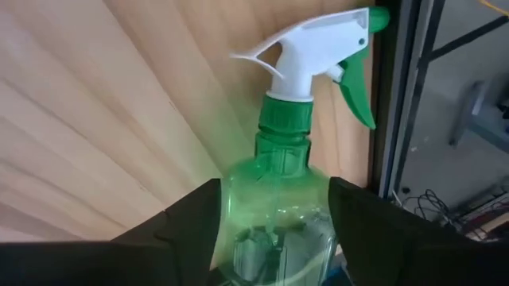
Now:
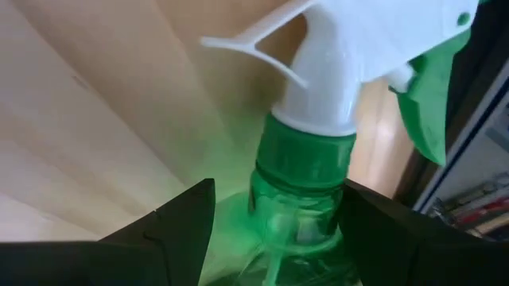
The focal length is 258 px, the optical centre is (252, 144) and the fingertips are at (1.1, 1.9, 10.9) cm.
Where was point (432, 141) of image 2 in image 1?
[362, 111]
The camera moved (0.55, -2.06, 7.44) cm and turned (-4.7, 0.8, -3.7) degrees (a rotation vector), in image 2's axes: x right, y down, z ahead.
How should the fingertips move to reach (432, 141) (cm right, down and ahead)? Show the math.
In image 1: (362, 111)
Lens distortion: small
Corrected for the turn = (362, 111) rotated by (4.7, -0.8, 3.7) degrees = (362, 97)
Shift in x = 362 - 432 = -70 px
Pixels from centre = 362 - 252 = 110 px
Depth = (focal length · move right - pixels from centre · move ahead) / shift = (258 · 0.55 - 110 · 7.44) / (-70) = (141.9 - 818.4) / (-70) = -676.5 / (-70) = 9.7 cm
Right of the camera = (x - centre x) · depth / focal length = (432 - 252) · 9.7 / 258 = 6.8 cm
Down from the camera = (y - centre y) · depth / focal length = (141 - 144) · 9.7 / 258 = -0.1 cm
Offset = (right, down, depth) - fingertips = (6.8, -0.1, 9.7) - (1.1, 1.9, 10.9) = (5.7, -2.0, -1.2) cm
Between the fingers? no
